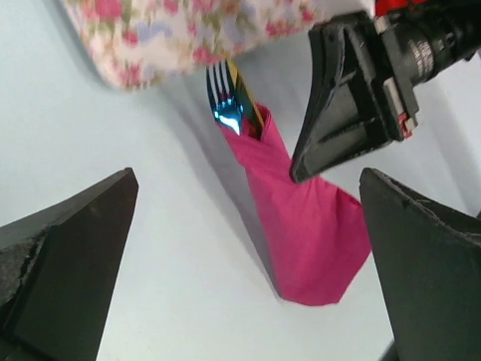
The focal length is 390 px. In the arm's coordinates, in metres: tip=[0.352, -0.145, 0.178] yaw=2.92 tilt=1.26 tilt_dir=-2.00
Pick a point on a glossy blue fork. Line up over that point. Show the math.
Glossy blue fork: at (225, 105)
Going straight down, the gripper lands at: (121, 217)
Offset right in the image: about 0.057 m
Offset up in the image: about 0.084 m
Image right, in the arm's axes = (cos(yaw), sin(yaw)) = (cos(2.92), sin(2.92)) = (-0.976, 0.220)
Image up, in the arm's axes = (-sin(yaw), cos(yaw)) = (-0.220, -0.976)
Move = offset right * image right + offset up * image up = 0.057 * (-0.976, 0.220) + 0.084 * (-0.220, -0.976) = (-0.074, -0.069) m
Target = tip + move = (0.352, -0.145) + (-0.074, -0.069) = (0.278, -0.214) m
Distance to move = sqrt((-0.074)^2 + (-0.069)^2) = 0.101 m
Already lined up (within 0.02 m)? 0.101 >= 0.02, so no
